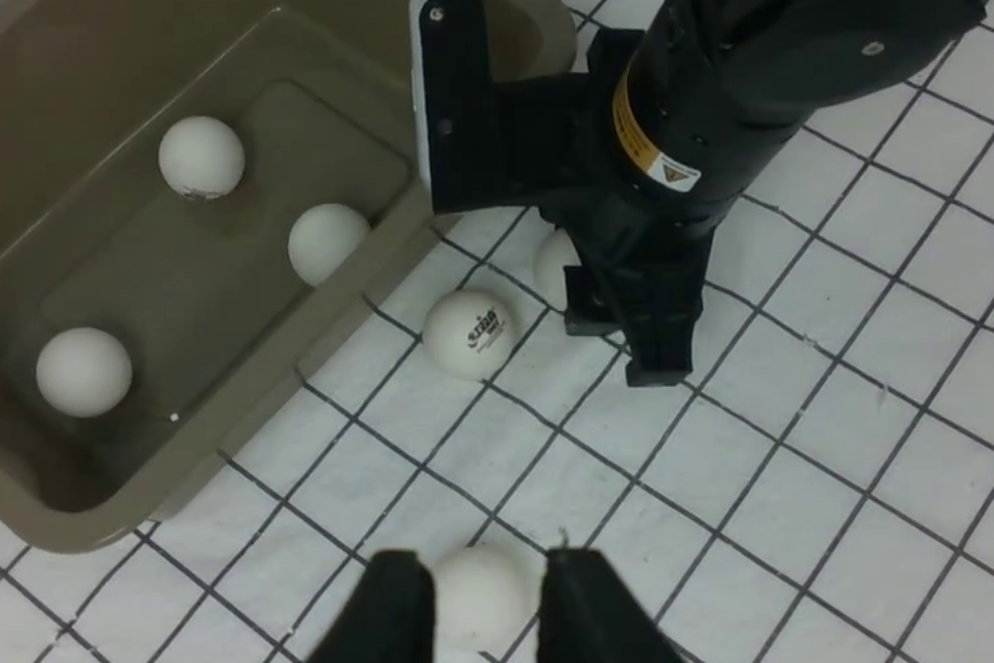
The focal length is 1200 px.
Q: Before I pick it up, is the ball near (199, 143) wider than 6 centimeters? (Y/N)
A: N
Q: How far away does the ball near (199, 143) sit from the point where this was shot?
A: 560 millimeters
